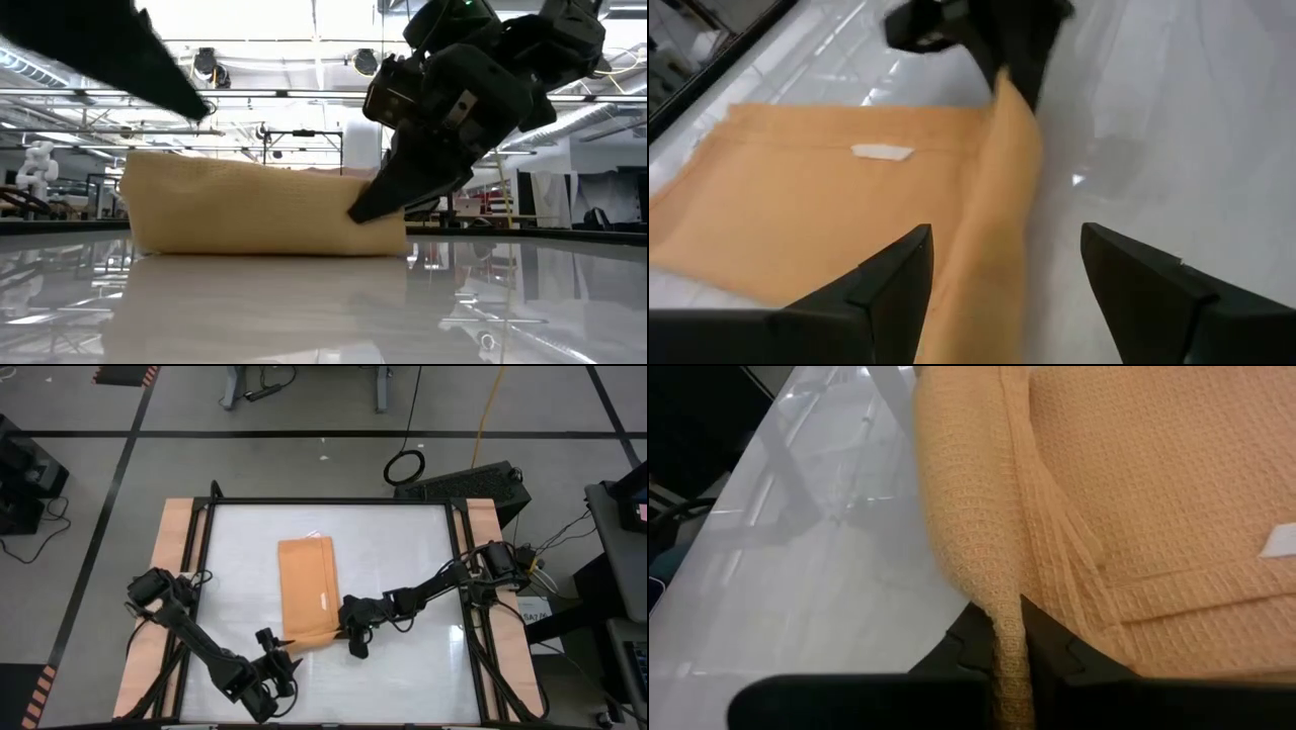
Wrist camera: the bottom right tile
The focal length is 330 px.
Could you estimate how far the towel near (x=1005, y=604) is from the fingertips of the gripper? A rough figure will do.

2 cm.

